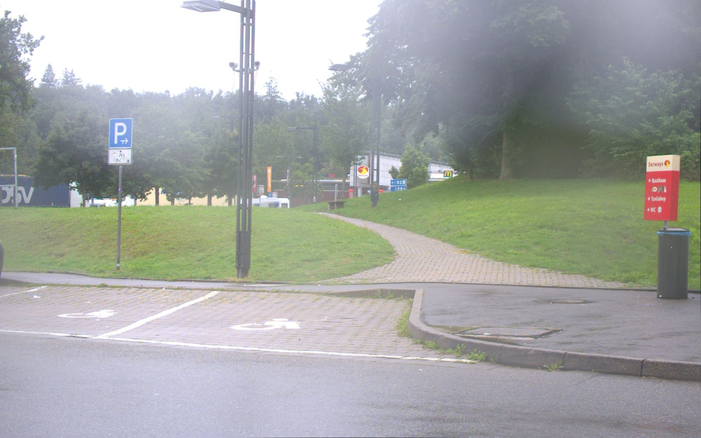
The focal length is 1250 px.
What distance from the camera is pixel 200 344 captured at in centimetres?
1411

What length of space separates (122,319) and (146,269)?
8.57 m

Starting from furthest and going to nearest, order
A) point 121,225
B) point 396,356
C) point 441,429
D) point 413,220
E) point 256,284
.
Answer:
point 413,220 > point 121,225 > point 256,284 > point 396,356 > point 441,429

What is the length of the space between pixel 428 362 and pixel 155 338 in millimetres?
4006

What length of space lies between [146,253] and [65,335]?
1295 centimetres

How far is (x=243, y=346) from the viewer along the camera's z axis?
45.0 ft

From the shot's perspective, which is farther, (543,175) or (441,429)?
(543,175)

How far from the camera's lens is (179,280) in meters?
23.6

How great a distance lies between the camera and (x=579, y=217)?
2987 centimetres

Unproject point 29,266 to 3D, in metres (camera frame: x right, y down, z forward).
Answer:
(-6.88, 1.12, 27.05)

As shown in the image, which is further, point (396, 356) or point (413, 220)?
point (413, 220)

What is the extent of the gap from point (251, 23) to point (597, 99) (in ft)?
72.2

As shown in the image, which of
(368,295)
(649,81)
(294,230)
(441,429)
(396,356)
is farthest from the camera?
(649,81)

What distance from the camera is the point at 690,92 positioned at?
40401 mm

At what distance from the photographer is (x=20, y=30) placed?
54.7m

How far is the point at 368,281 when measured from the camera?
72.3 ft

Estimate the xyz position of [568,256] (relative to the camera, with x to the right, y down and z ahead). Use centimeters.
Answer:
(455, 86, 2589)

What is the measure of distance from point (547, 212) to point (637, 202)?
3.57 m

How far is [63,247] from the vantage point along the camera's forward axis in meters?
29.8

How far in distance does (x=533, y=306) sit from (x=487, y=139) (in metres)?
34.5

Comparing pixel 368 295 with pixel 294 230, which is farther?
pixel 294 230

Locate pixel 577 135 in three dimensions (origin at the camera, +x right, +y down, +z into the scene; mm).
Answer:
(8992, -3071, 49092)

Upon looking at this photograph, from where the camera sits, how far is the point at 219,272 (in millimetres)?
24462
